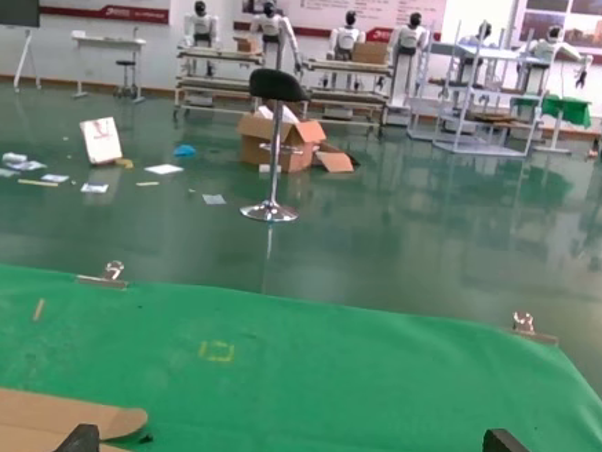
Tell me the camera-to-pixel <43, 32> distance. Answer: 5.82 m.
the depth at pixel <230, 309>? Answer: 0.72 m.
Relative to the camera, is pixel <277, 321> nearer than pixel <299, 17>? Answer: Yep.
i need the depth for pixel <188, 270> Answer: 2.54 m.
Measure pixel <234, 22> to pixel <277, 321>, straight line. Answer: 5.43 m.
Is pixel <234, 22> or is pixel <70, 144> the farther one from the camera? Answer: Pixel <234, 22>.
